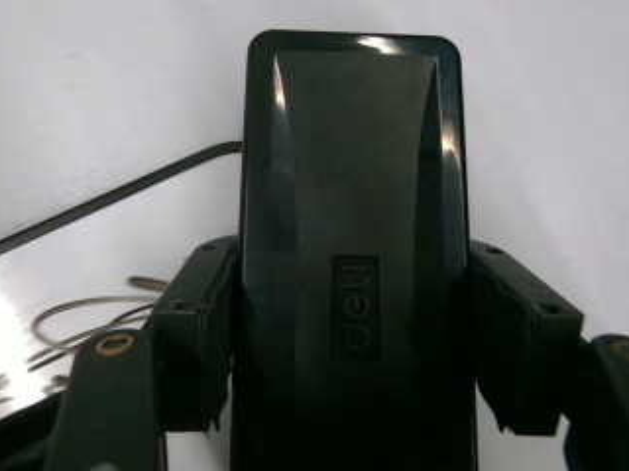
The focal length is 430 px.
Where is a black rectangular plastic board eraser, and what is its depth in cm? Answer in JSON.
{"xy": [352, 371], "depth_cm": 7.7}
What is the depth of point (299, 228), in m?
0.080
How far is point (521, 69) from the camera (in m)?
0.151
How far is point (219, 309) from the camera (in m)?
0.070
